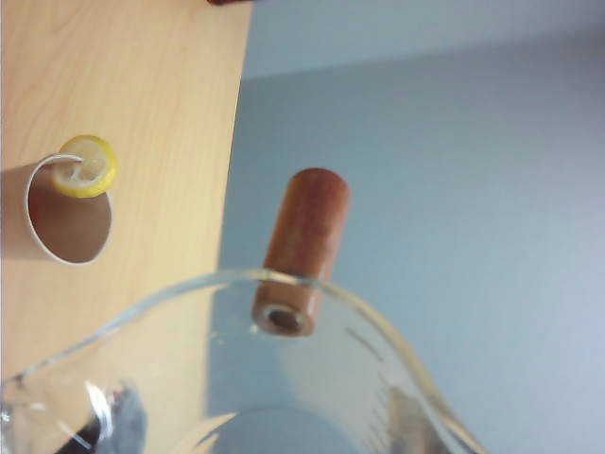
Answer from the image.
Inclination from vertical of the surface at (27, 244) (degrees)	7 deg
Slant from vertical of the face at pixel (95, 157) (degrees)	31 deg
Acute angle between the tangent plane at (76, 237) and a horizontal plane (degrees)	79 deg
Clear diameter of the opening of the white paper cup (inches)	3 in
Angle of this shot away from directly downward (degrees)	76 deg
